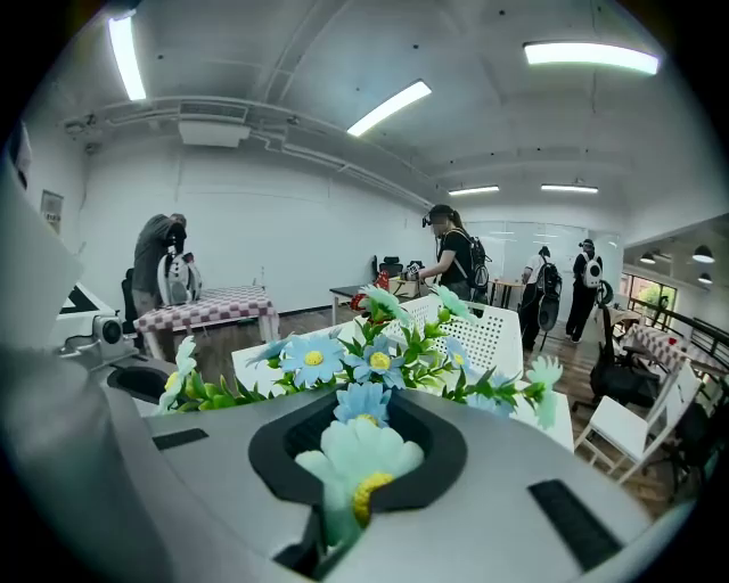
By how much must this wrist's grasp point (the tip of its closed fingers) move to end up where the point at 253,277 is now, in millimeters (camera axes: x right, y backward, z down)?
(-1860, -2431, -354)

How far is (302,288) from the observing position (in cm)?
310.7

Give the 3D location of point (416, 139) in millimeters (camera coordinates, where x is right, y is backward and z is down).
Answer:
(1053, -2786, -3279)

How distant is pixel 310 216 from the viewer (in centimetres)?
292.4

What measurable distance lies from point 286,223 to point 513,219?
543.0 cm

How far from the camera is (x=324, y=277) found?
3.339m

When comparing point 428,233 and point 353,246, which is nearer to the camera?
point 353,246

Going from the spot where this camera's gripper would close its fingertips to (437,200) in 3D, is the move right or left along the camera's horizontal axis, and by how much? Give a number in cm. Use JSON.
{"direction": "right", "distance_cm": 229.5}

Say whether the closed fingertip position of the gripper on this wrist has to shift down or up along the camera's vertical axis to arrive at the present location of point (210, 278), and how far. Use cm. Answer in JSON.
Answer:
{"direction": "up", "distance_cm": 31.7}

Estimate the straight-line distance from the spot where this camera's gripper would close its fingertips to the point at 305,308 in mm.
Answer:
3325

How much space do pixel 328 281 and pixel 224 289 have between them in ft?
6.675

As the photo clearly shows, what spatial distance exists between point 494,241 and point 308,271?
4864 millimetres

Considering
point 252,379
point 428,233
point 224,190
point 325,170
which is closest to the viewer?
point 252,379

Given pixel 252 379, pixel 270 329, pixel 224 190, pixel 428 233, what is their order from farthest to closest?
pixel 428 233
pixel 224 190
pixel 270 329
pixel 252 379

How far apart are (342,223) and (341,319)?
1926 millimetres

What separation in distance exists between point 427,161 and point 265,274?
179.64 inches

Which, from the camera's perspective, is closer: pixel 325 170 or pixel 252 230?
pixel 252 230

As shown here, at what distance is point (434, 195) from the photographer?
4.667m

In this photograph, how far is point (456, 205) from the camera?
466.3 cm

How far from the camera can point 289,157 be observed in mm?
2412

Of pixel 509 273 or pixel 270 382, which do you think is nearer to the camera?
pixel 270 382

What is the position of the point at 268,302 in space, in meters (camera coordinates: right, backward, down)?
(-0.724, -1.168, 0.051)

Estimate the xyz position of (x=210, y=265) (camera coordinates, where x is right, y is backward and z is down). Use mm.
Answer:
(-2397, -2080, -455)

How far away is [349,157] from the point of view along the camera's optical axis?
2.905 meters

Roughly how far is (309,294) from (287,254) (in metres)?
0.852

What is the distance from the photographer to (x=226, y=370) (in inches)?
55.37

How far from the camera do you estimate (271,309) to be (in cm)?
117.4
